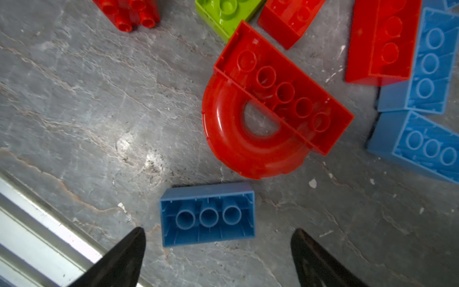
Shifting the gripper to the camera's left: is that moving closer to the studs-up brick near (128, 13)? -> Yes
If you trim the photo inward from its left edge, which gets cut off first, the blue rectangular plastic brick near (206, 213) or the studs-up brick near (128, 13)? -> The studs-up brick
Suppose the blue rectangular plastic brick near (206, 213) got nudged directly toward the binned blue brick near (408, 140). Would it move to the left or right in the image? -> Right
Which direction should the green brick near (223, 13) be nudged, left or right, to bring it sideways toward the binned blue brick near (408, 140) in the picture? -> Right
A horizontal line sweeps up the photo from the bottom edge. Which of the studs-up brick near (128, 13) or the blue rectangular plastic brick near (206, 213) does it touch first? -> The blue rectangular plastic brick
